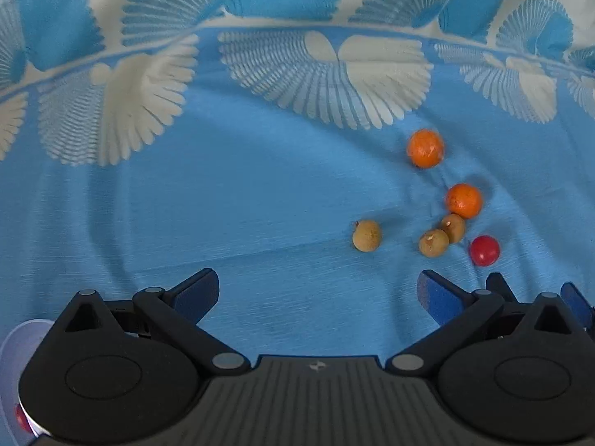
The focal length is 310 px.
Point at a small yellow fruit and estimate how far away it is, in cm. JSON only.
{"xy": [452, 225], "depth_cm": 26.0}
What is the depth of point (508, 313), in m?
0.08
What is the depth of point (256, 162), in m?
0.27
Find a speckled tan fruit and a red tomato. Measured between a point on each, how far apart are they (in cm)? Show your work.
Speckled tan fruit: pixel (366, 238), depth ≈ 24.5 cm
Red tomato: pixel (484, 249), depth ≈ 25.3 cm
Difference in the image plane ≈ 11.7 cm
Depth difference = 25.3 − 24.5 = 0.8 cm
Distance = √(difference in the image plane² + depth difference²) = √(11.7² + 0.8²) = 11.7 cm
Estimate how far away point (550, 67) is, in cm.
43.2
